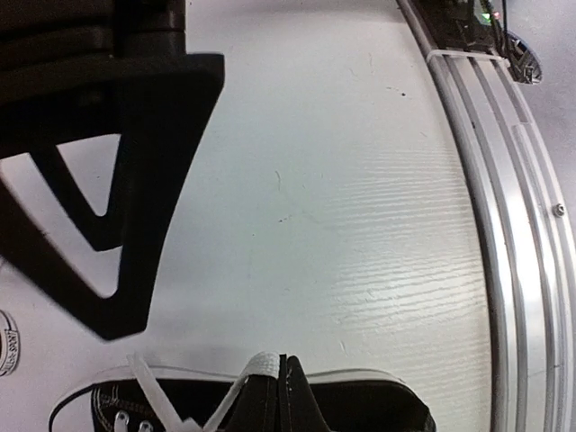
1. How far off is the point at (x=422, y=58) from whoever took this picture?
about 10.3 in
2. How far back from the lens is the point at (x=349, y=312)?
about 7.5 in
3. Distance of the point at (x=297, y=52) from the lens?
about 10.7 in
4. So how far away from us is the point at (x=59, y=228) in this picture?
about 9.1 in
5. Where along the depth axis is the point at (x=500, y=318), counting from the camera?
about 6.7 in
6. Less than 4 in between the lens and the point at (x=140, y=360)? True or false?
false
